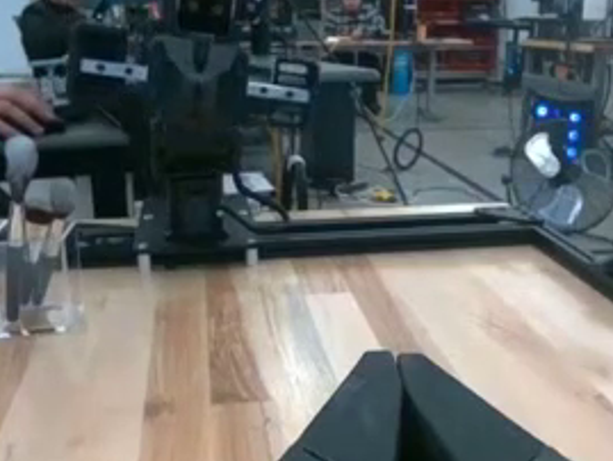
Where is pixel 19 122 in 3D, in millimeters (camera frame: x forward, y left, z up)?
(778, 297, 112)

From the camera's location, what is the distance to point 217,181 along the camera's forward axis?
2.458ft

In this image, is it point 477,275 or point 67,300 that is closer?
point 67,300

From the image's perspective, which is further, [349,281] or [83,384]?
[349,281]

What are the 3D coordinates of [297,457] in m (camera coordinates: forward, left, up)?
(0.072, 0.001, -0.022)

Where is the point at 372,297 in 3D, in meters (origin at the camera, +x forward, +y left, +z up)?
(0.659, -0.059, -0.060)

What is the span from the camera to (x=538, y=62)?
4.798m

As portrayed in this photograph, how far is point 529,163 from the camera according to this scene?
350.0 centimetres

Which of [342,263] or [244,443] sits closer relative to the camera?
[244,443]

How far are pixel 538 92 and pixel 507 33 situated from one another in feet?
2.970

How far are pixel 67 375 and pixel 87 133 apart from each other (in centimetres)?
64.5

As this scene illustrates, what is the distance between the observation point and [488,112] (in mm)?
4786

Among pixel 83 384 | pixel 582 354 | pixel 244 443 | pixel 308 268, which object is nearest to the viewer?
pixel 244 443

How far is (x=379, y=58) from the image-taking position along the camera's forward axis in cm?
466.9

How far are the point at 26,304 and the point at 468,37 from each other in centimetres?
457.4

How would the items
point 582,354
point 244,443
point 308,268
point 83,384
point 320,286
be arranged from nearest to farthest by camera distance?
point 244,443, point 83,384, point 582,354, point 320,286, point 308,268

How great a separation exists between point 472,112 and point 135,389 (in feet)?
14.866

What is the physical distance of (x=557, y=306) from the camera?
2.083 feet

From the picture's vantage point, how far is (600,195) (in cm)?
344.5

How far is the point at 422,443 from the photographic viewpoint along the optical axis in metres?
0.083

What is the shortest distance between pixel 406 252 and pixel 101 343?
13.34 inches

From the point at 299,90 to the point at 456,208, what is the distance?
1.158ft

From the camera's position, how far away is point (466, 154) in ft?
13.862
